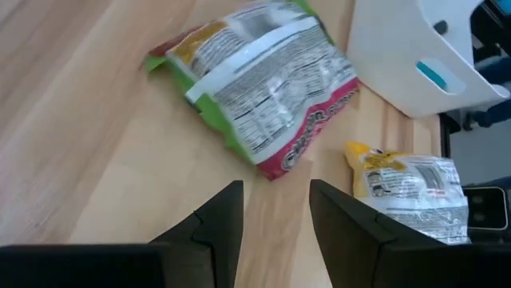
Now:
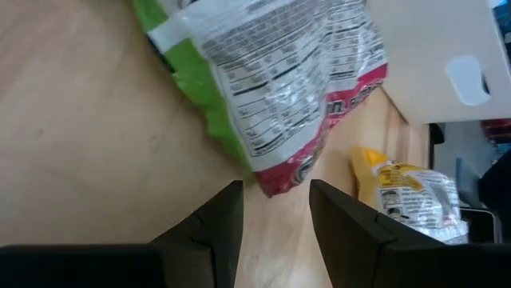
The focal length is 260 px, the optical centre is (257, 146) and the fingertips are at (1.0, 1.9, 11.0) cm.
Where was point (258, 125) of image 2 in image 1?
[251, 135]
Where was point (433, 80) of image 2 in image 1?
[410, 80]
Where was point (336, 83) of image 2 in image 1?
[313, 99]
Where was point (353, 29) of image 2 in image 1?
[313, 63]
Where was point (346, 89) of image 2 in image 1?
[322, 102]
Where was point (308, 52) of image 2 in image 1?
[277, 86]
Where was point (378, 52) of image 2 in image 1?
[346, 71]
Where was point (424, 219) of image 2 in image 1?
[405, 192]
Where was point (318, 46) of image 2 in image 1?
[285, 80]
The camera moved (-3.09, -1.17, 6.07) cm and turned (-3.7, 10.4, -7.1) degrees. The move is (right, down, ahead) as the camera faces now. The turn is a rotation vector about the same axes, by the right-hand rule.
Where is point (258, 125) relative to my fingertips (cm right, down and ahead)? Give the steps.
In image 1: (251, 135)
Lens distortion: small
Without the rotation = (251, 135) rotated by (3.7, -10.4, 7.1) degrees = (206, 114)
Shift in x = 206 - 258 = -52 px
Pixels from centre = 206 - 257 = -51 px
Depth = (focal length × move right - pixels from centre × move ahead) / shift = (260 × (-3.09) - (-51) × 6.07) / (-52) = (-803.4 - (-309.57)) / (-52) = -493.83 / (-52) = 9.5 cm
Right of the camera = (x - centre x) × depth / focal length = (258 - 257) × 9.5 / 260 = 0.0 cm
Down from the camera = (y - centre y) × depth / focal length = (125 - 146) × 9.5 / 260 = -0.8 cm
From the fingertips = (right, down, depth) - fingertips = (0.0, -0.8, 9.5) - (1.0, 1.9, 11.0) = (-1.0, -2.7, -1.5) cm
Between the fingers? no
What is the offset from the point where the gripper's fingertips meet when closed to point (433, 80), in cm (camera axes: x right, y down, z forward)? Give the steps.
In image 1: (410, 80)
Lens distortion: small
Without the rotation = (410, 80) rotated by (3.7, -10.4, 7.1) degrees = (361, 84)
Shift in x = 361 - 433 = -72 px
Pixels from centre = 361 - 257 = 104 px
Depth = (focal length × move right - pixels from centre × move ahead) / shift = (260 × (-3.09) - 104 × 6.07) / (-72) = (-803.4 - 631.28) / (-72) = -1434.68 / (-72) = 19.9 cm
Right of the camera ≈ 13.7 cm
Down from the camera ≈ -5.1 cm
From the fingertips = (right, down, depth) - fingertips = (13.7, -5.1, 19.9) - (1.0, 1.9, 11.0) = (12.7, -7.0, 8.9) cm
Between the fingers? no
